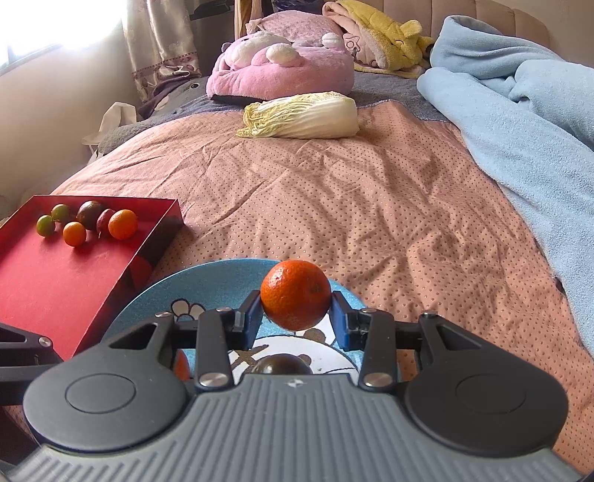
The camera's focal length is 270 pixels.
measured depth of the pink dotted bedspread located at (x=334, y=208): 29.1cm.
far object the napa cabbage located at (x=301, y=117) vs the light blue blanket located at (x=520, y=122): The napa cabbage.
